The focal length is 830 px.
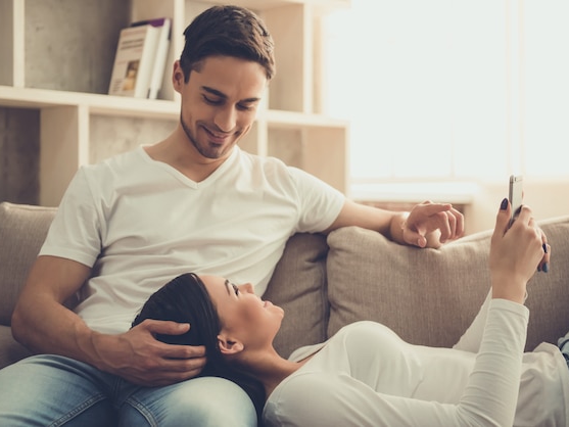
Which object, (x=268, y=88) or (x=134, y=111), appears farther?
(x=268, y=88)

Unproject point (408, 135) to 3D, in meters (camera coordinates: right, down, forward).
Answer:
(0.64, -0.40, 4.28)

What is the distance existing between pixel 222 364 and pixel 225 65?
2.36 ft

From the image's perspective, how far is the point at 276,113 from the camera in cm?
319

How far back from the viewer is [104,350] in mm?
1683

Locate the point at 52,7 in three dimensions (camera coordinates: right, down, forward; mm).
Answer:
(-818, -726, 2931)

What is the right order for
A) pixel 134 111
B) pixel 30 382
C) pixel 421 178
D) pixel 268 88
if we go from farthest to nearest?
1. pixel 421 178
2. pixel 268 88
3. pixel 134 111
4. pixel 30 382

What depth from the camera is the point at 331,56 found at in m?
4.41

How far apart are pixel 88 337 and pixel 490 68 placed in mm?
2744

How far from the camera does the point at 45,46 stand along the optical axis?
9.59 ft

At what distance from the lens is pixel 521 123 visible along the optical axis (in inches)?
148

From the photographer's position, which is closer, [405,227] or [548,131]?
[405,227]

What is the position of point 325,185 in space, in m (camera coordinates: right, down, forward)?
(0.11, -0.07, 2.17)

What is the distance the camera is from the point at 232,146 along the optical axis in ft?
6.85

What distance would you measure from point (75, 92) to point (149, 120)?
0.33 metres

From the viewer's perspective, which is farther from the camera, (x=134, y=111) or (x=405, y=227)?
(x=134, y=111)

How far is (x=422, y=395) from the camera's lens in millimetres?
1665

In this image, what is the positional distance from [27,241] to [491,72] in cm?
253

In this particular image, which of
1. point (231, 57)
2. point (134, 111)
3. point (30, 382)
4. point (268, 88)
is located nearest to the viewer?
point (30, 382)

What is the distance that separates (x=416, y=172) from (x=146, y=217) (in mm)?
2502

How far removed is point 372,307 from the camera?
2.01 meters

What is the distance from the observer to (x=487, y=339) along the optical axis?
1.54 metres

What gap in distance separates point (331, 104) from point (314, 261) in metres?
2.41
